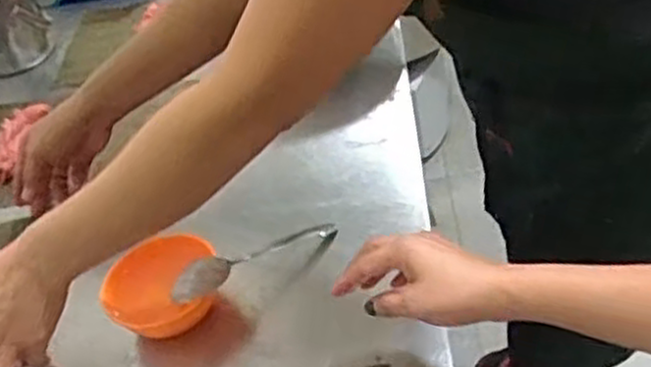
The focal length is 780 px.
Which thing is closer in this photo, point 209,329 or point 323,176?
point 209,329

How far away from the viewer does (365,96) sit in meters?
0.963

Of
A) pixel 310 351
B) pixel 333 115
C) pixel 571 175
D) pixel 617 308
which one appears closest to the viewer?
pixel 617 308

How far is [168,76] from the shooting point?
85.8 cm

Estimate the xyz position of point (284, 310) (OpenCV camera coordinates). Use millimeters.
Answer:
(-37, 116, 720)

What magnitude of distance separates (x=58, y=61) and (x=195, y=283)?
571mm

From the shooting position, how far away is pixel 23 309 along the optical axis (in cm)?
65.2

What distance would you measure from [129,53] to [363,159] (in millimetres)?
274

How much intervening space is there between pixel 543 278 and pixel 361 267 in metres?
0.136

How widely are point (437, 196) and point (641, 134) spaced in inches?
44.08

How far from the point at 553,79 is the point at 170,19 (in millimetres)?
401

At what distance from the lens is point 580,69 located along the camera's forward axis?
68.0 cm

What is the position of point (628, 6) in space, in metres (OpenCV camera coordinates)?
(0.255, -0.149, 0.634)

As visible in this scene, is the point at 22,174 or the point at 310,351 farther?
the point at 22,174

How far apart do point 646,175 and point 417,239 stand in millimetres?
342

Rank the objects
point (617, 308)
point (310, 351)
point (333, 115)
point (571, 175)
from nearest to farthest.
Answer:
point (617, 308)
point (310, 351)
point (571, 175)
point (333, 115)

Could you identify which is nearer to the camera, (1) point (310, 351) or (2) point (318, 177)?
(1) point (310, 351)

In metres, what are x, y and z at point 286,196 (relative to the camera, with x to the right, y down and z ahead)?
(-0.040, 0.014, 0.814)

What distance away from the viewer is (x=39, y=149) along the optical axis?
0.836 m

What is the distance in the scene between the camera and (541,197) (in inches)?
32.93

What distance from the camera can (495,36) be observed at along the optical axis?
2.193 feet

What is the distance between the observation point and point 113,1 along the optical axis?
125.5cm

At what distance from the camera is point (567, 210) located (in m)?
0.836
